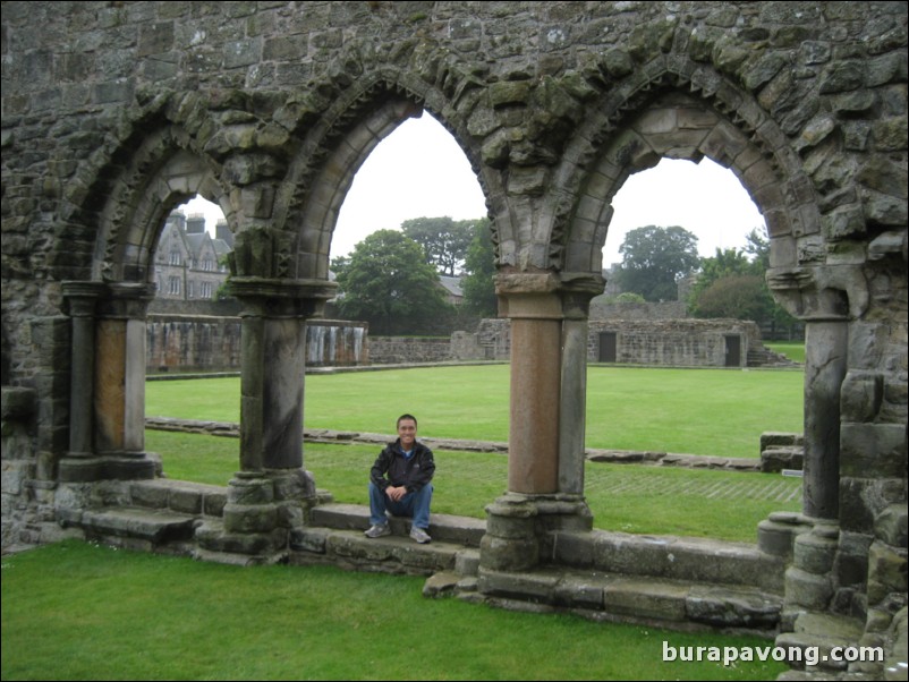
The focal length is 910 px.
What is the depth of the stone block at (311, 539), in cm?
722.3
